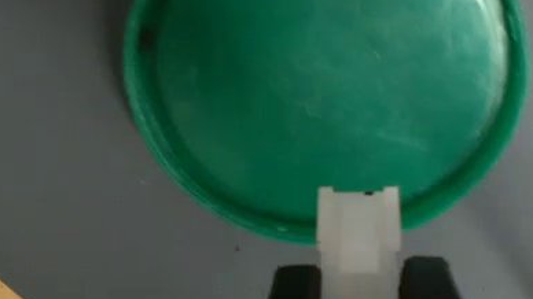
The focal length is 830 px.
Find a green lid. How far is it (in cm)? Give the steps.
Pixel: (324, 47)
Edge pixels: (124, 87), (522, 23)
Apparent size = sqrt((522 - 124)^2 + (87 - 23)^2) = 403 px
Real size: about 8.9 cm
Depth = focal length * real size / apparent size = 830 * 8.9 / 403 = 18.3 cm
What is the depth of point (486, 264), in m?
0.215
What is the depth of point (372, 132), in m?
0.195
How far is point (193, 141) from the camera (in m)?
0.195
